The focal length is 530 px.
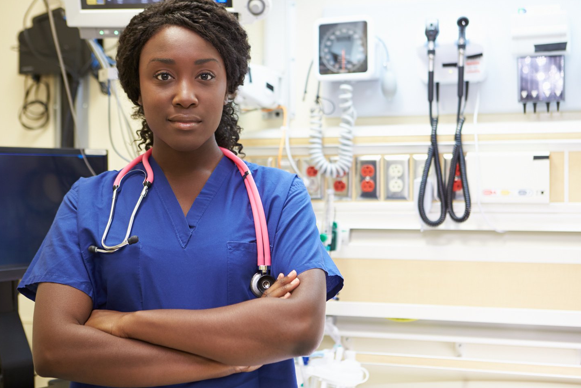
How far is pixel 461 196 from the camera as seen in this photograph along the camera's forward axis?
6.00ft

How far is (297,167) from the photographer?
2003 mm

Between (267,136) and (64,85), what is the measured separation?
922 millimetres

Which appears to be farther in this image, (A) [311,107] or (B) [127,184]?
(A) [311,107]

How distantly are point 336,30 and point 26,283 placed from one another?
1340 mm

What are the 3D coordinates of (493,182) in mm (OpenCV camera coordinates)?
(688, -38, 1789)

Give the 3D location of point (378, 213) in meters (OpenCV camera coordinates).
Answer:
(0.32, 0.07, 1.92)

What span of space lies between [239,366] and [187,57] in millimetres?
547

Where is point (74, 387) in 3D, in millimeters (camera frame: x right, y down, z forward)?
(-400, 359, 983)

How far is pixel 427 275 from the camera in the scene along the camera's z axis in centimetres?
188

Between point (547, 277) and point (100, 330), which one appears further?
point (547, 277)

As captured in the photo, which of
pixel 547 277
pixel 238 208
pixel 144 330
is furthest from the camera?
pixel 547 277

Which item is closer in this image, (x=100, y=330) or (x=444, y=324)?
(x=100, y=330)

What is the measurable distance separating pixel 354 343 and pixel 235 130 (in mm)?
1100

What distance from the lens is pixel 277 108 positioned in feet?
6.76

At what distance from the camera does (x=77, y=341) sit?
2.83 feet

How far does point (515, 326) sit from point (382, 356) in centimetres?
48

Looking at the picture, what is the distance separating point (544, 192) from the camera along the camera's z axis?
1.75 metres

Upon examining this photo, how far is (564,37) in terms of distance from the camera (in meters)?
1.71

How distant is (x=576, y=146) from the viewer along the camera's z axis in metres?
1.74

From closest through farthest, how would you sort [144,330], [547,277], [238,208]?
[144,330] → [238,208] → [547,277]

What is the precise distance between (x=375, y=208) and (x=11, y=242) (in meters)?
1.18

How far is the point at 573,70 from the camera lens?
5.94 feet
